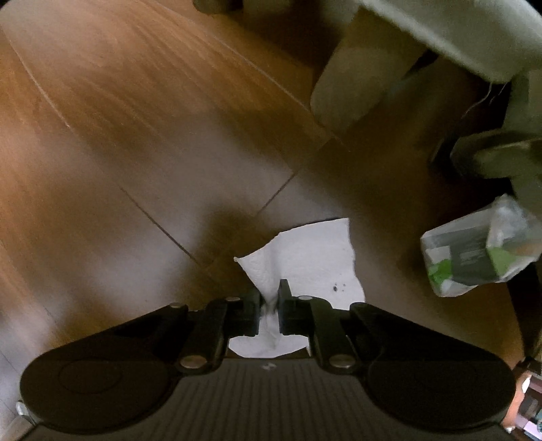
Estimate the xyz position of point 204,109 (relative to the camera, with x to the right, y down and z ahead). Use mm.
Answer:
(-49, -89, 177)

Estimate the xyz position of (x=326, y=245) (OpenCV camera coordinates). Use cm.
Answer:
(4.2, 1.4, 18.3)

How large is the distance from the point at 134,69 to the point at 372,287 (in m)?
0.280

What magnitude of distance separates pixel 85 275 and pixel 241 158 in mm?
161

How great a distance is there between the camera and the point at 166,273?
179 mm

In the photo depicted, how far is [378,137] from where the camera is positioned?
198 millimetres

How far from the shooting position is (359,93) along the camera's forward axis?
146 mm

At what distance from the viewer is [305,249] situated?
17.6cm

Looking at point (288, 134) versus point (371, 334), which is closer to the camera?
point (371, 334)

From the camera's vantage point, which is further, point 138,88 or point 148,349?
point 138,88

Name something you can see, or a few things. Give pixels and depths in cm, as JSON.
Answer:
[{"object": "white paper napkin", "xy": [305, 257], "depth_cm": 17.4}, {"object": "pale furniture leg", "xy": [352, 91], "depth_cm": 14.6}]

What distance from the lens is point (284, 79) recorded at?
184 millimetres

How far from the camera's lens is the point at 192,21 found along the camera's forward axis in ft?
0.554

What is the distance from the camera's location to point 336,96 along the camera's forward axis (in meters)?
0.157

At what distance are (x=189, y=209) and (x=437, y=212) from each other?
228mm

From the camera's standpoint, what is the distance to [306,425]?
0.040 m

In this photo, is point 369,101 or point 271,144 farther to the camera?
point 271,144

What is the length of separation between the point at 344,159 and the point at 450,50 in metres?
0.127
